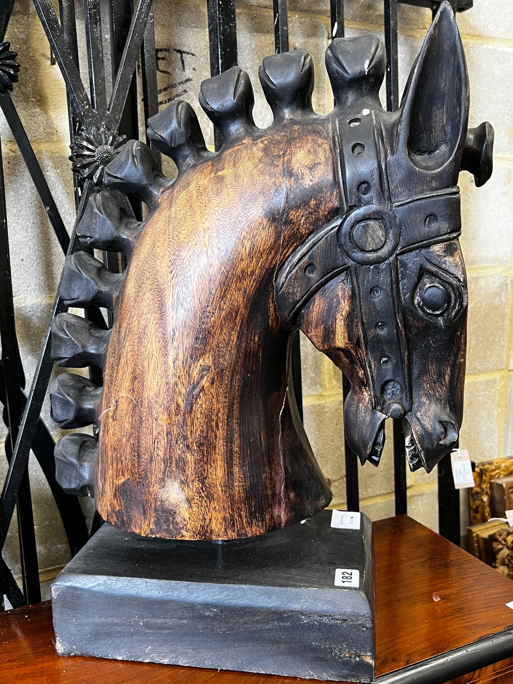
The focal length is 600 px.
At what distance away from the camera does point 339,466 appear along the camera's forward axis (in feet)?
3.83

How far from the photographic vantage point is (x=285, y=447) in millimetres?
598

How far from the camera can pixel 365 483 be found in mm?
1200

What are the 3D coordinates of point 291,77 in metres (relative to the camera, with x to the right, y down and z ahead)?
(0.03, -0.23, 0.52)

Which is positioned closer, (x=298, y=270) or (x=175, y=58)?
(x=298, y=270)

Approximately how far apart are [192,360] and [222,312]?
52mm

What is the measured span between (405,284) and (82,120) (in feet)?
1.62

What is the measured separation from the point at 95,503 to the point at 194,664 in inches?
7.2

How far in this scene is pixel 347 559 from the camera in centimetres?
61

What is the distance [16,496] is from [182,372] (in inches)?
16.3

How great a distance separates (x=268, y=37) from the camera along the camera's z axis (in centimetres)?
102

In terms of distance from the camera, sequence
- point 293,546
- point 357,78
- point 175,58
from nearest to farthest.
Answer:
point 357,78 < point 293,546 < point 175,58

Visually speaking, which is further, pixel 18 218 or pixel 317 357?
pixel 317 357

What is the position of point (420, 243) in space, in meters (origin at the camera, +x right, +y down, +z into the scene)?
(0.13, -0.08, 0.49)

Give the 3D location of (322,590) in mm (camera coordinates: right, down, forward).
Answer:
(61, 230, 554)

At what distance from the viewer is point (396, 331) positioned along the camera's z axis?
51 centimetres

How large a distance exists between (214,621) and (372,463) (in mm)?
214

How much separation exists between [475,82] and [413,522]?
849mm

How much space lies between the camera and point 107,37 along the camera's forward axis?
87cm

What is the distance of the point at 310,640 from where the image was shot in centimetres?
55

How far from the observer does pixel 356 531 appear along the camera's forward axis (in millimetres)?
667

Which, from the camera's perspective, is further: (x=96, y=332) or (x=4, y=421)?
(x=4, y=421)

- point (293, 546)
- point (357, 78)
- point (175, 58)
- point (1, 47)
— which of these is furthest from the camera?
point (175, 58)
